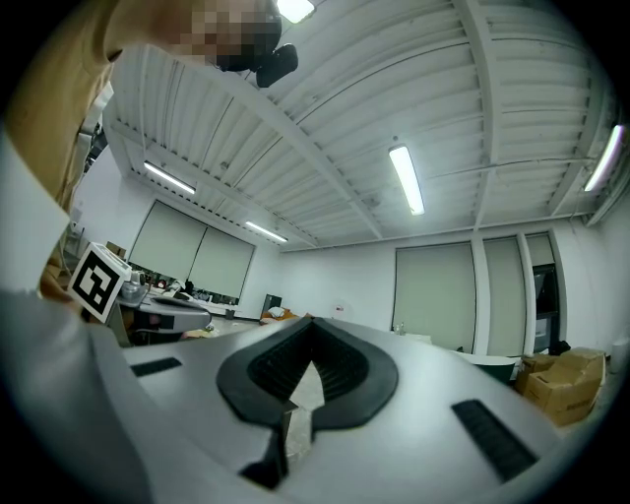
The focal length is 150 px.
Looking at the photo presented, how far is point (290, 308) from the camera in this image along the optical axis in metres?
4.159

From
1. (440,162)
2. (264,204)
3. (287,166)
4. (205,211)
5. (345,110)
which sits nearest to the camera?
(345,110)

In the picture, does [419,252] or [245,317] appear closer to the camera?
[419,252]

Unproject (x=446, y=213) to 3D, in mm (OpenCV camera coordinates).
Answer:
(2224, -560, 2005)

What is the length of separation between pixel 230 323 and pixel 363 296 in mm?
3390

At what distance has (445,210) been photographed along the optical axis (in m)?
1.952

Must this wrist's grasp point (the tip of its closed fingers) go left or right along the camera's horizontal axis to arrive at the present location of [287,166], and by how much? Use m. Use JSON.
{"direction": "left", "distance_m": 0.376}

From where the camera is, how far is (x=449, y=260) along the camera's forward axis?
2.195 m

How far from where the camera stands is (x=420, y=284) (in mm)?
2403

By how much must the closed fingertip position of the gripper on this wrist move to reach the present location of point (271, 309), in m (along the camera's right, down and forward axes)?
(-1.292, 1.824, 3.985)

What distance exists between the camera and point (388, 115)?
1047mm

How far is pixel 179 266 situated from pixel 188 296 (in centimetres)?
97.1

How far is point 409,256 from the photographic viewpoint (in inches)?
107.40

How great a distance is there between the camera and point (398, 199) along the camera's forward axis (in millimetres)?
2069

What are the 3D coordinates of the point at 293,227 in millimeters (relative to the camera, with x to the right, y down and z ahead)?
(-527, -451, 3619)

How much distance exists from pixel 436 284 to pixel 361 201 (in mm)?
2042

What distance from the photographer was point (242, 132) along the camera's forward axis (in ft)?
4.795

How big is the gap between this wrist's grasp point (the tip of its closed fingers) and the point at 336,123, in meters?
1.748

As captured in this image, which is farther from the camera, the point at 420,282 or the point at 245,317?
the point at 245,317

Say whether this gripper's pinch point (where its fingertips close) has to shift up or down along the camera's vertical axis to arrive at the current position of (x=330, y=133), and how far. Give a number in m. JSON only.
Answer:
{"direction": "up", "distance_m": 1.267}

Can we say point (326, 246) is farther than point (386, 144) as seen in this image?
Yes

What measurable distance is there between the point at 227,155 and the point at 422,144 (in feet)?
8.322

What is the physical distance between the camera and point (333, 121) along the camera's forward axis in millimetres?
1238

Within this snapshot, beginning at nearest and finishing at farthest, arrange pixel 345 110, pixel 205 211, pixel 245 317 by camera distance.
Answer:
pixel 345 110 → pixel 205 211 → pixel 245 317

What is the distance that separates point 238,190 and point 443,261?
163.59 inches

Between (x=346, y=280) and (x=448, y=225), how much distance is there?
237.9 centimetres

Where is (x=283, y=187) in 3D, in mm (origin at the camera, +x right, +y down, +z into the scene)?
(-524, -984, 2369)
